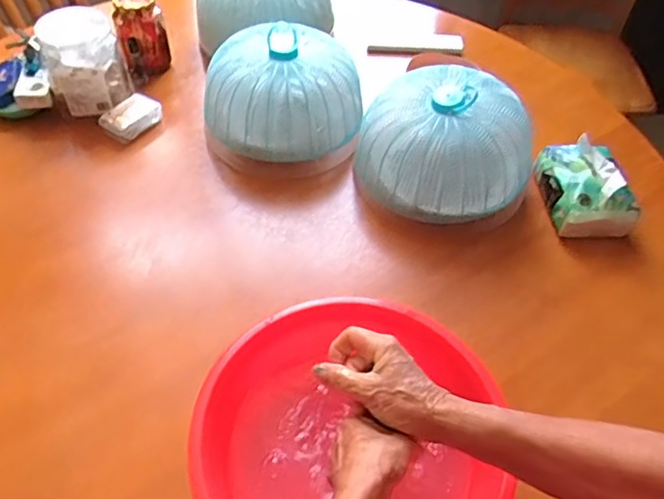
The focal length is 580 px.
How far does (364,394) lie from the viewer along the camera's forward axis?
469mm

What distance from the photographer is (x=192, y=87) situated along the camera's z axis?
3.323 ft

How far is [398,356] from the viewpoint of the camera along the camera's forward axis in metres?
0.481

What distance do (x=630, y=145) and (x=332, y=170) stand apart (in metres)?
0.486

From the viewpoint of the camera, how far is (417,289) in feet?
2.396

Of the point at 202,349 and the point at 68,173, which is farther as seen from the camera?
the point at 68,173

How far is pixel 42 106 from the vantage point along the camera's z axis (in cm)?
85.4

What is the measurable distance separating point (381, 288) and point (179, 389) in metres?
0.269

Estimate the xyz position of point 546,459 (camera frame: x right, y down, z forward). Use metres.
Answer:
(0.153, 0.149, 0.413)

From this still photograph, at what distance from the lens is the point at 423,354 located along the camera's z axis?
58.3 centimetres

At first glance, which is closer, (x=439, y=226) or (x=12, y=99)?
(x=439, y=226)

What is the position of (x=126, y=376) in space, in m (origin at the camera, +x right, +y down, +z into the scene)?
(-0.230, 0.142, 0.649)

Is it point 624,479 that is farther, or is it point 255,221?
point 255,221

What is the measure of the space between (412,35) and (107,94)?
581 millimetres

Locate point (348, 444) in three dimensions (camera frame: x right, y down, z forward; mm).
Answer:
(13, 152, 452)

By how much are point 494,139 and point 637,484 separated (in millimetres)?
466

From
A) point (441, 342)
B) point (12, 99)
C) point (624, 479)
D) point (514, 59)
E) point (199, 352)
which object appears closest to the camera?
point (624, 479)

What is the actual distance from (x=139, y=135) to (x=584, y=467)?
749 millimetres

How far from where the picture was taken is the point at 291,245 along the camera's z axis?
764 mm

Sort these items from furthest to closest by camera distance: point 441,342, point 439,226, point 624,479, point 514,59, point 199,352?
point 514,59 → point 439,226 → point 199,352 → point 441,342 → point 624,479

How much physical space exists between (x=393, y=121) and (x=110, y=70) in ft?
1.411

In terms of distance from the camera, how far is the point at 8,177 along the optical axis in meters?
0.812

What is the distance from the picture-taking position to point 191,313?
0.710 m
